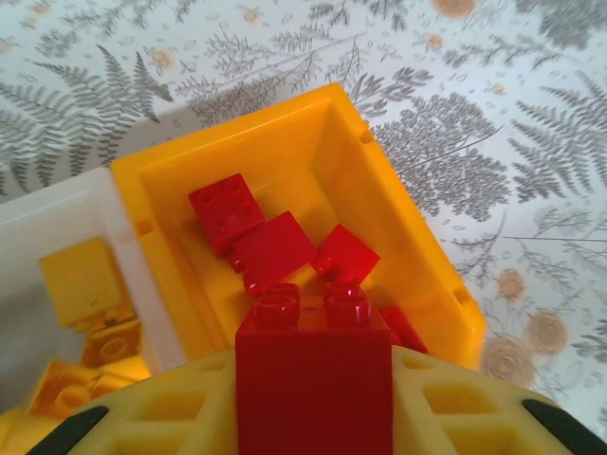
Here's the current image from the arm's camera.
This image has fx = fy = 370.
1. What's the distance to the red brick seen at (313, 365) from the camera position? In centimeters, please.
7 cm
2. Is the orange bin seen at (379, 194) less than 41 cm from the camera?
Yes
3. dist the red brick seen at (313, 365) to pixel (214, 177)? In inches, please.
6 in
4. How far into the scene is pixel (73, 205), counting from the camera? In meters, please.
0.16 m
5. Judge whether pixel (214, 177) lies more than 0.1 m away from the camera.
Yes
